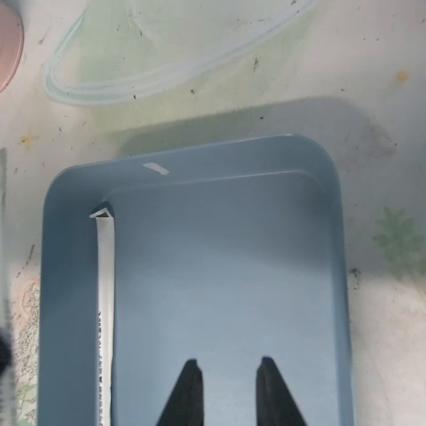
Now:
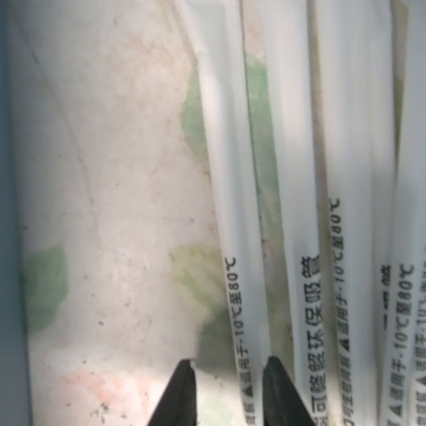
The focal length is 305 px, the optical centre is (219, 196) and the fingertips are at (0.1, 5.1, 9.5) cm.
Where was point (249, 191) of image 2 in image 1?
out of view
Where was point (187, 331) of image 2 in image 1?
out of view
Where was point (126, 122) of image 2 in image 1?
[405, 353]
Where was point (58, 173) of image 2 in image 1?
[365, 381]
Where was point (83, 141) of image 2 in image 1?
[379, 363]
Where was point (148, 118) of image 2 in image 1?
[419, 351]
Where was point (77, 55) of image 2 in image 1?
[372, 318]
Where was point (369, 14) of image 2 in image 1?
out of view
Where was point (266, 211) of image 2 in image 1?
out of view
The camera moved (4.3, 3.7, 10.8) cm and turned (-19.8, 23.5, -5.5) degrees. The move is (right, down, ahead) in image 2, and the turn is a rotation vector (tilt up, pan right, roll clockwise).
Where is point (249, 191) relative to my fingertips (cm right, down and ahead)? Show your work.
Match in image 1: out of view, so can't triangulate
Depth by eye ≈ 8.9 cm
Right of the camera = (x - centre x) · depth / focal length = (249 - 219) · 8.9 / 305 = 0.9 cm
Down from the camera = (y - centre y) · depth / focal length = (191 - 196) · 8.9 / 305 = -0.1 cm
Offset = (right, down, depth) - fingertips = (0.9, -0.1, 8.9) - (0.1, 5.1, 9.5) = (0.8, -5.2, -0.6) cm
Between the fingers? no
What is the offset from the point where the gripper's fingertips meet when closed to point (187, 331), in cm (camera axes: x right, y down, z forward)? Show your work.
Match in image 1: out of view, so can't triangulate
Depth by eye ≈ 10.0 cm
Right of the camera ≈ -1.1 cm
Down from the camera ≈ 4.1 cm
Offset = (right, down, depth) - fingertips = (-1.1, 4.1, 10.0) - (0.1, 5.1, 9.5) = (-1.2, -1.0, 0.5) cm
Between the fingers? maybe
